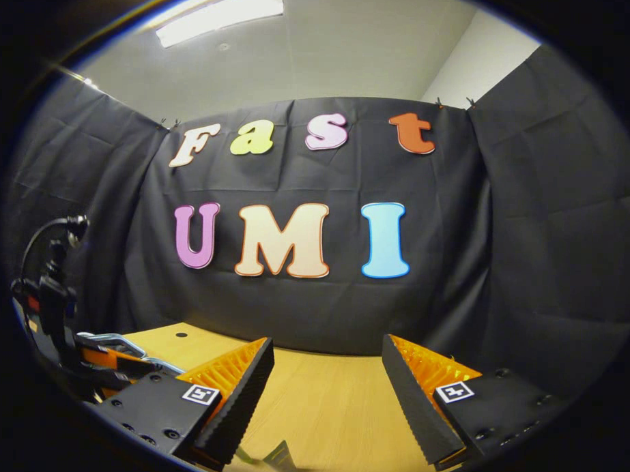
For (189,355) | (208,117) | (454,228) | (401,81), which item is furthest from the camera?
(401,81)

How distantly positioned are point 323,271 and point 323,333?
0.868ft

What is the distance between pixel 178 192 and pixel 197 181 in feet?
0.42

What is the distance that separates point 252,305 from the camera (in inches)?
30.84

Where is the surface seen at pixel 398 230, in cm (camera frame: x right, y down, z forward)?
(30.6, -2.6, 76.8)

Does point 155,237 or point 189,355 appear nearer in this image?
point 189,355

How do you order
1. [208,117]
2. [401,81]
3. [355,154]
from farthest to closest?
[401,81], [208,117], [355,154]

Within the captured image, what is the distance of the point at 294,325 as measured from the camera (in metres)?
0.75

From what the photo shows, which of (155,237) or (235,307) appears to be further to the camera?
(155,237)

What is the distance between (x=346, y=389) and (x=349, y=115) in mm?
1231

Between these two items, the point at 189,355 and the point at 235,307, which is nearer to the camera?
the point at 189,355

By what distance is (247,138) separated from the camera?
3.172ft

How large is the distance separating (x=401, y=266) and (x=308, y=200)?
446 millimetres

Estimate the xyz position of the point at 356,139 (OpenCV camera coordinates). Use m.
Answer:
(0.177, -0.485, 0.873)

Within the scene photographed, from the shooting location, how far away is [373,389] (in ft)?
1.49

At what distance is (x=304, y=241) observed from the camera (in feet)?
2.64

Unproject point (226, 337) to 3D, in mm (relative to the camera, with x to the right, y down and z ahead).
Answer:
(-371, 471, 765)

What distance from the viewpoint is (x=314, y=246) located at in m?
0.80

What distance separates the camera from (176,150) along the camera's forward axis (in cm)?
104.7

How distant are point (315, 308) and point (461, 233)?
0.66 meters

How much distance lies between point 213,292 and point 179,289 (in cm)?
20.7

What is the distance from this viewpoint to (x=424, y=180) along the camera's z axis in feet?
2.61

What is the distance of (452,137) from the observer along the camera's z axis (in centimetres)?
80.8
